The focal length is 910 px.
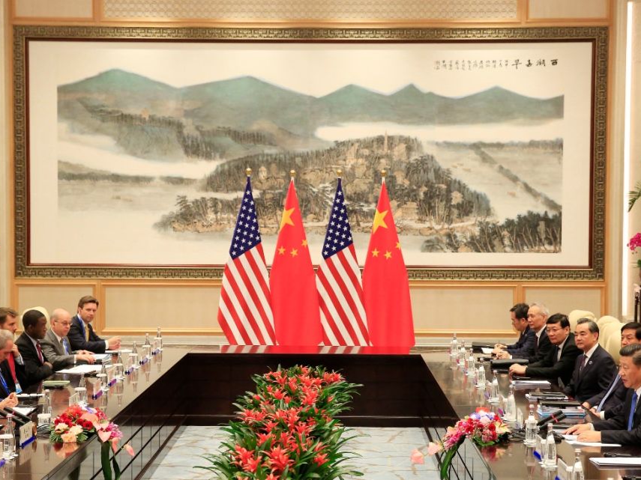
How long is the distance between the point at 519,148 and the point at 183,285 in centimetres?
443

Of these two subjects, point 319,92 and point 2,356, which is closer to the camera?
point 2,356

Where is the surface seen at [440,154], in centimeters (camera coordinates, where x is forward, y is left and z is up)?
(1115, -147, 105)

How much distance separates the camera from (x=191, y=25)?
11.0 metres

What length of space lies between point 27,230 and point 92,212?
0.82m

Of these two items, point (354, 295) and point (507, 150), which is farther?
point (507, 150)

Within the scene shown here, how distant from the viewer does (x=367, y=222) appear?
11137 mm

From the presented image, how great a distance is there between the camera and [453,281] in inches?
437

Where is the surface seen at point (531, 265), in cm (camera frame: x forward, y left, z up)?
(1111, -257, -31)

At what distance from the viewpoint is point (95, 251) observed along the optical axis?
11078 millimetres

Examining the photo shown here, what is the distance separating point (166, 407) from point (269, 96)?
538 centimetres

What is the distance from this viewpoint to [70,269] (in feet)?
36.2

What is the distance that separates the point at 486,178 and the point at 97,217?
479cm

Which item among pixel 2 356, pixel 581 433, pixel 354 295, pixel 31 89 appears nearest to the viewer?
pixel 581 433

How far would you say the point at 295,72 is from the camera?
1109cm

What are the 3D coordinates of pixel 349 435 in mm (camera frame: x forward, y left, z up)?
(7138, -229, -1538)

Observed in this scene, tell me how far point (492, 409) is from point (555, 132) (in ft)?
21.5

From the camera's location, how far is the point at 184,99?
11084mm

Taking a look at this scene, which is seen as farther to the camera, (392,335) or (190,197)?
(190,197)

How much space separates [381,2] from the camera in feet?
36.3

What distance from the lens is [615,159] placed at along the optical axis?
10.9 meters

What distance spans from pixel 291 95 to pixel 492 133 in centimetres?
250

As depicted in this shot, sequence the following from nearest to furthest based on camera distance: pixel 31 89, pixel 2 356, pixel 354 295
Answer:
pixel 2 356 → pixel 354 295 → pixel 31 89
